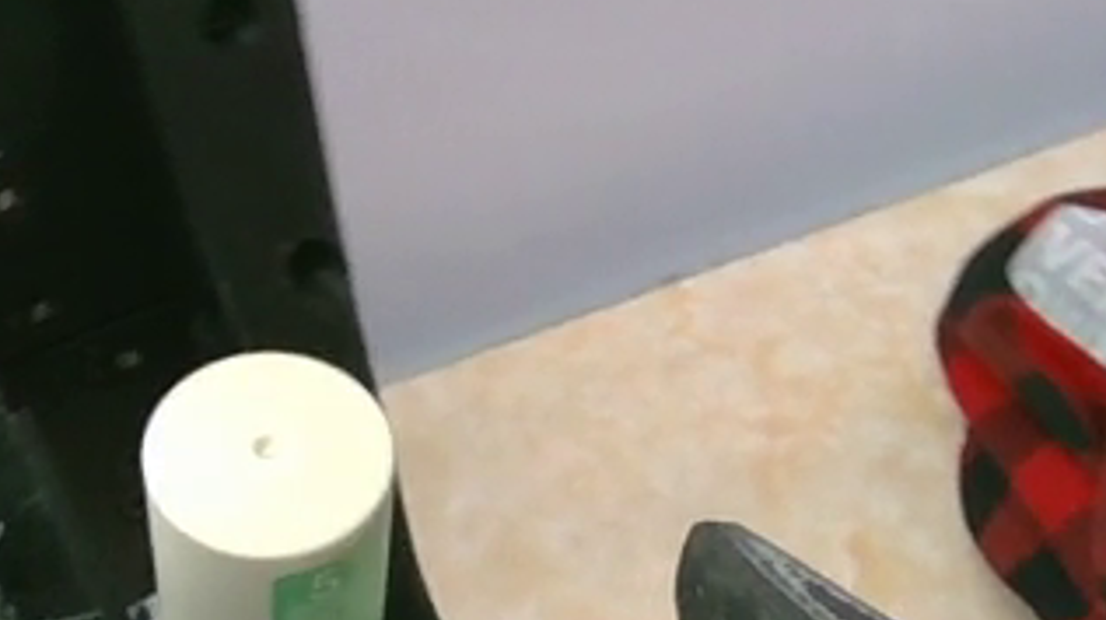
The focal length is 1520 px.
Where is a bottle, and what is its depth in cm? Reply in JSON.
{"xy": [267, 600], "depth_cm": 14.0}
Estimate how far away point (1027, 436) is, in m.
0.536
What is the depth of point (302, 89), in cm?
18.4
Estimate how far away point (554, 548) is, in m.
0.623
